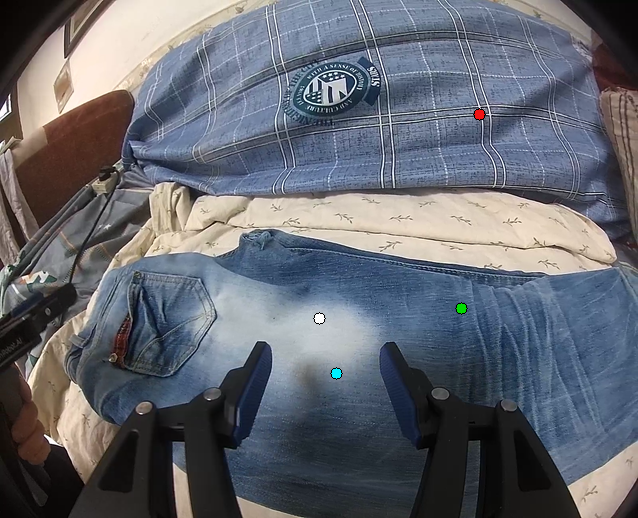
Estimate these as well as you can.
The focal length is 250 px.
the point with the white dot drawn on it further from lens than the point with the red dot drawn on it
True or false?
False.
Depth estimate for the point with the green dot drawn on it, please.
About 6 inches.
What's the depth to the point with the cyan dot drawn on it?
About 6 inches.
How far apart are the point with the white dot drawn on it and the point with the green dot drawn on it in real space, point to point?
About 4 inches.
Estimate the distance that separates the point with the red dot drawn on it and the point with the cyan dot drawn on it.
About 15 inches.
